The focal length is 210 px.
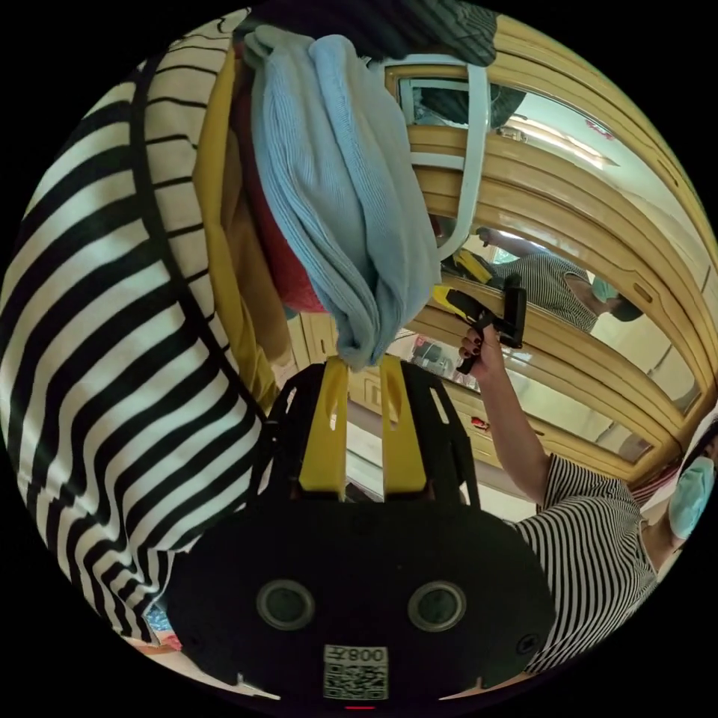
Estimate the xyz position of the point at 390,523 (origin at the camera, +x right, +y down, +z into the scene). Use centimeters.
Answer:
(0.8, 4.3, 4.6)

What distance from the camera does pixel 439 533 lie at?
4.3 centimetres

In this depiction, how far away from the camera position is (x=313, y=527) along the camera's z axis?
0.045m

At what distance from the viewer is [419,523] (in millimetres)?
46

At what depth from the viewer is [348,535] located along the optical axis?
0.144 ft

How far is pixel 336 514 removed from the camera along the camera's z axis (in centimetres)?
4.9

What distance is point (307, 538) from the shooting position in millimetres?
43

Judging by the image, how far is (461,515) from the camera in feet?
0.152

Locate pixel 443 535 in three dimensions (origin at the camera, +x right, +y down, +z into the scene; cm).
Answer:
(2.2, 4.6, 4.3)

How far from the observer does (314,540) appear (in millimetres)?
43

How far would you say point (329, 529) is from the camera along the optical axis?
0.148ft

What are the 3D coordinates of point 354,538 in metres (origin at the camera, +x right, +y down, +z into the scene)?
(-0.002, 0.045, 0.043)
